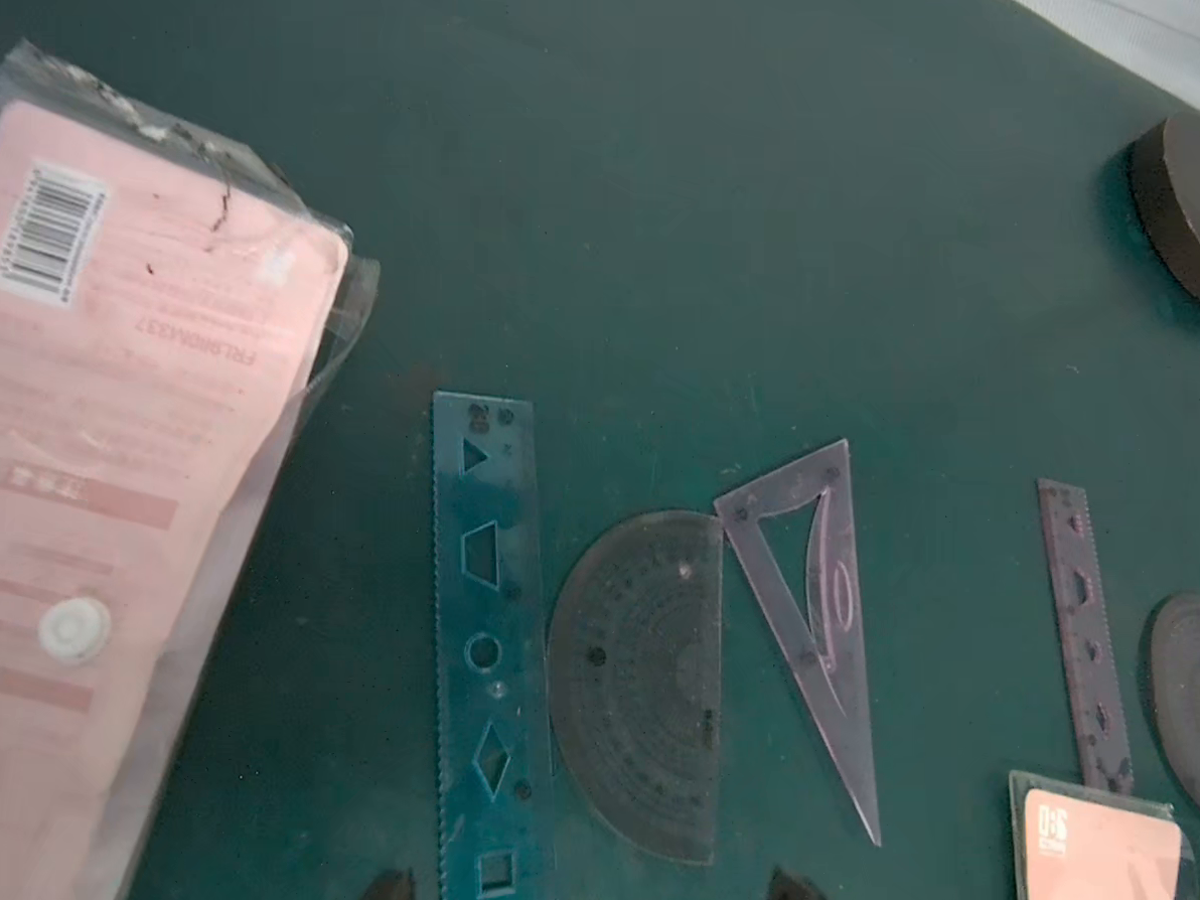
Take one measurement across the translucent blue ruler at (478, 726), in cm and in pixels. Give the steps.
True size ≈ 2.9 cm
Edges: (438, 727), (548, 725)
Size in the image = √((548 - 438)² + (727 - 725)²) = 110 px
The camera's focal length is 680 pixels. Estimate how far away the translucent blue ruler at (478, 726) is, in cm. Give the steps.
Distance = focal length × true size / size in the image = 680 × 2.9 / 110 = 17.9 cm
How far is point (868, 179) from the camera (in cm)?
29.7
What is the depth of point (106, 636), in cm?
13.5
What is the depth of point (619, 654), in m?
0.196
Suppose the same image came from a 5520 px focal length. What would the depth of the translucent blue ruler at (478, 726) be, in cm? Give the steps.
Distance = focal length × true size / size in the image = 5520 × 2.9 / 110 = 145.5 cm
